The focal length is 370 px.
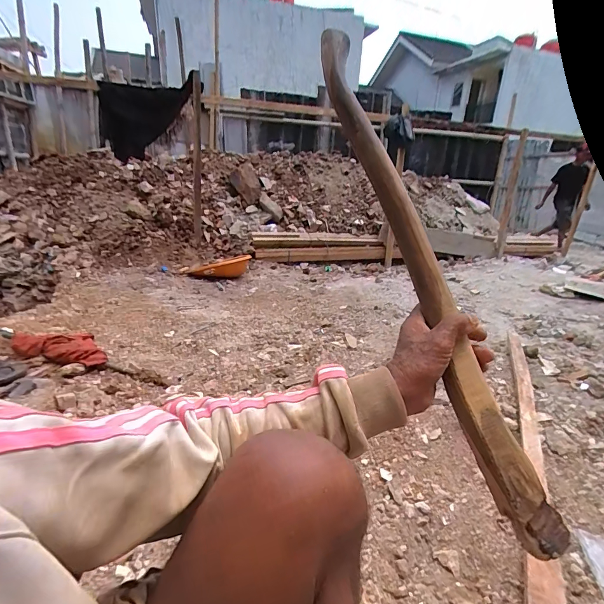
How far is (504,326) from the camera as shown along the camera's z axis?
7.608 feet

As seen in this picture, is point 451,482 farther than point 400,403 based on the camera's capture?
Yes

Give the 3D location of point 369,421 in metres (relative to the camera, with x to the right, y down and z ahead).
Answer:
(0.070, 0.123, 0.377)

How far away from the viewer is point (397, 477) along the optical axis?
0.89m

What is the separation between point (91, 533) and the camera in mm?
231

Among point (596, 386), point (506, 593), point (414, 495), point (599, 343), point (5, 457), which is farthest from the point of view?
point (599, 343)

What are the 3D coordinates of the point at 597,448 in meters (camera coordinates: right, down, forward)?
(0.888, 0.440, 1.098)

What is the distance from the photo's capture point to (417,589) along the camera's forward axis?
2.128 feet

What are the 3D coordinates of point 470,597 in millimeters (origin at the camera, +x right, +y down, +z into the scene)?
(301, 528, 655)

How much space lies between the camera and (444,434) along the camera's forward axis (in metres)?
1.10

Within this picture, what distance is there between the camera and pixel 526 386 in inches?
53.50

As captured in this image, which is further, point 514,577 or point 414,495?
point 414,495

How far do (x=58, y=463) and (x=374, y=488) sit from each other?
0.80 m

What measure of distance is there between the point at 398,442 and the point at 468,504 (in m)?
0.23

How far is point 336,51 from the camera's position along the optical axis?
52.7cm

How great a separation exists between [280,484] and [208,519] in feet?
0.27

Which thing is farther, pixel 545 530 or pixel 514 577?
pixel 514 577

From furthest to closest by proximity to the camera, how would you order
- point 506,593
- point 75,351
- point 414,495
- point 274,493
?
point 75,351 > point 414,495 > point 506,593 > point 274,493

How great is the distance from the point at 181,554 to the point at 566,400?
1474mm

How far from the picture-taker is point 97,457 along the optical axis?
9.45 inches

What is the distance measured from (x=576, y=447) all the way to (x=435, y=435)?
1.387 ft

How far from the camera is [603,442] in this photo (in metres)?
1.12

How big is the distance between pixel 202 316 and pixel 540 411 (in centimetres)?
147.8
